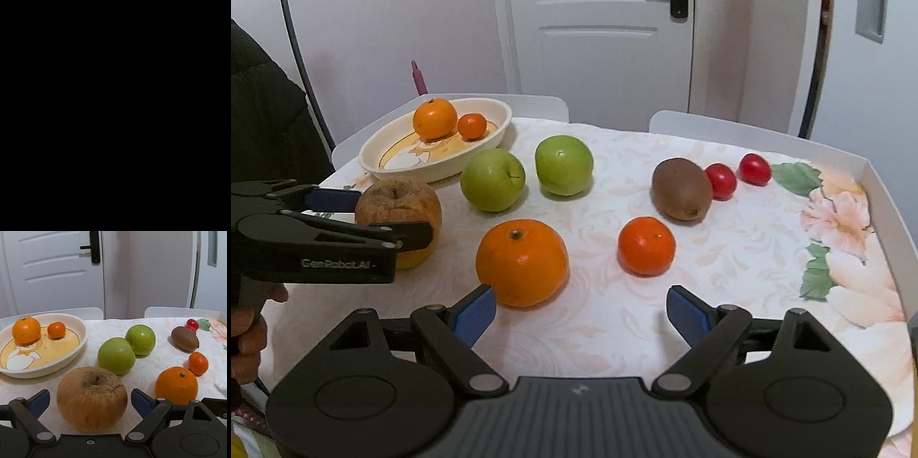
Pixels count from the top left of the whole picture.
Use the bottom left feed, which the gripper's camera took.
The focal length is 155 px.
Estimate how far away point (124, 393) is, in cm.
13.4
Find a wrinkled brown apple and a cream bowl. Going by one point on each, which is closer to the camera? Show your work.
Wrinkled brown apple: pixel (92, 400), depth ≈ 12.0 cm
Cream bowl: pixel (72, 355), depth ≈ 22.7 cm
Compare the depths: 12.0 < 22.7
Closer to the camera: wrinkled brown apple
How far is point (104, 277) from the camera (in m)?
1.082
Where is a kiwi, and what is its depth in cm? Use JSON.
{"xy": [184, 338], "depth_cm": 25.5}
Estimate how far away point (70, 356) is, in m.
0.220
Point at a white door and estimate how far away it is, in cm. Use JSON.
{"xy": [55, 260], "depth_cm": 99.2}
